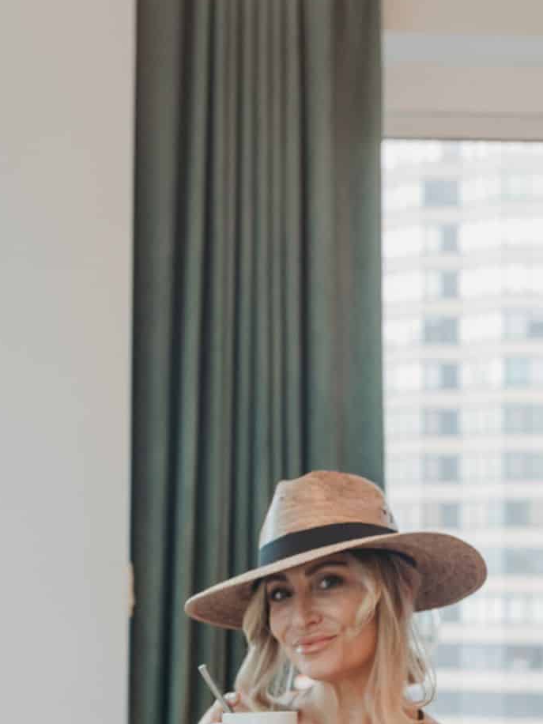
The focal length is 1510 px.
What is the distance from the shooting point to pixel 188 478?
2.98m

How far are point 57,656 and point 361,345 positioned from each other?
0.89 metres

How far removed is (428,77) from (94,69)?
851 mm

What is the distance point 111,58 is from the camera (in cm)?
306

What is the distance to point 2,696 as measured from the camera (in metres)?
2.83

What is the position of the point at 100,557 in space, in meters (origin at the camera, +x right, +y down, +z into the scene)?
(-0.33, 0.38, 2.88)

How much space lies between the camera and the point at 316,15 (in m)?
3.19

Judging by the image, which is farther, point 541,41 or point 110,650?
point 541,41

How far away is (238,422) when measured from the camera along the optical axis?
3054 mm

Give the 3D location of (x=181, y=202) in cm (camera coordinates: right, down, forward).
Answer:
(-18, -32, 313)

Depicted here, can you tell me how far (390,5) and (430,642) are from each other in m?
1.39

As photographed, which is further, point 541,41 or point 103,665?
point 541,41

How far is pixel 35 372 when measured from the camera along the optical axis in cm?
293

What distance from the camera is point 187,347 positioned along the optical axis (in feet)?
9.94

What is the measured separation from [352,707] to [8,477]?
1151 millimetres

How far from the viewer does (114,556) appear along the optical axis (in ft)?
9.47

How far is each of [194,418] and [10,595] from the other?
1.65 feet

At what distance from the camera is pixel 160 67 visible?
3.15 meters

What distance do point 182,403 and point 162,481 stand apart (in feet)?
0.53

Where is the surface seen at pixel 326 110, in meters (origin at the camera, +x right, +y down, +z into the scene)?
(0.11, -0.51, 3.15)
